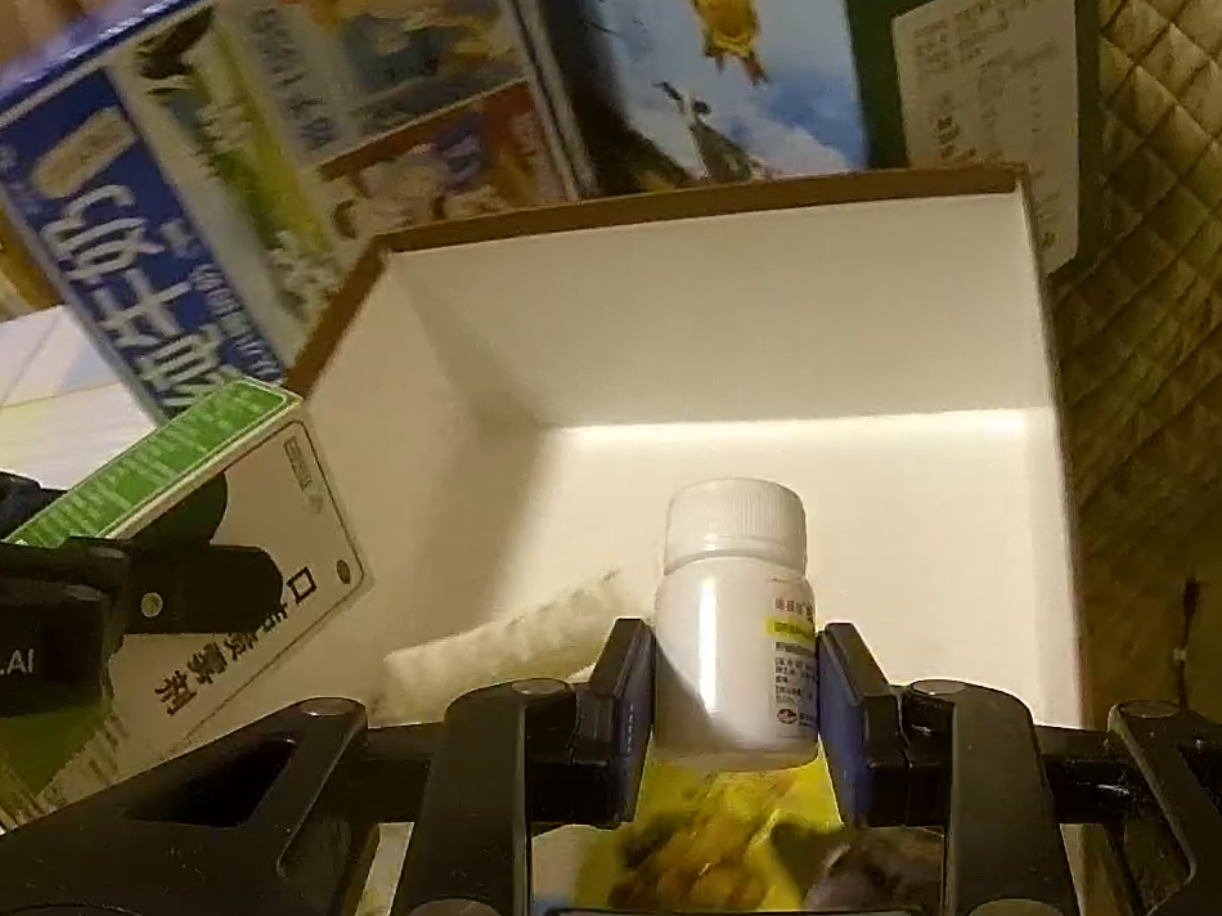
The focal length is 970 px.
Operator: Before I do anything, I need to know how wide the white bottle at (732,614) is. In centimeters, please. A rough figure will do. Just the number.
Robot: 2
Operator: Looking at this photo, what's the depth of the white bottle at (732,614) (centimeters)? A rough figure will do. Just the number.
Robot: 14
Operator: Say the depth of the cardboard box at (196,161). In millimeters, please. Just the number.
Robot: 395
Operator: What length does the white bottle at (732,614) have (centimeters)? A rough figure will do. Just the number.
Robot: 4
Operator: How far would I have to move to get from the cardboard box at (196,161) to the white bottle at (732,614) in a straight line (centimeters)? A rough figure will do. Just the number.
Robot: 39
